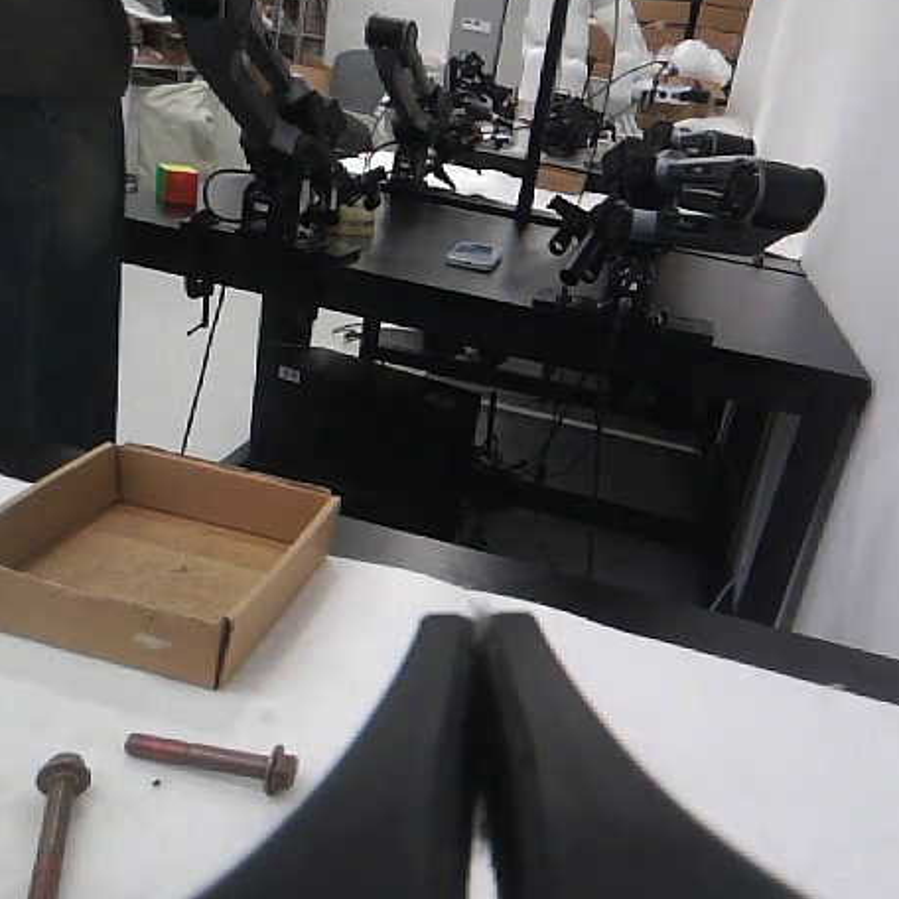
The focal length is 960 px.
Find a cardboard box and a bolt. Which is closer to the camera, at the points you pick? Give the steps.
Cardboard box: at (148, 558), depth ≈ 56.3 cm
Bolt: at (276, 769), depth ≈ 40.6 cm
Depths: 40.6 < 56.3
Answer: bolt
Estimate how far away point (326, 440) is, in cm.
203.9
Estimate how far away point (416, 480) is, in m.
1.99
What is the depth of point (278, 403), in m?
2.06
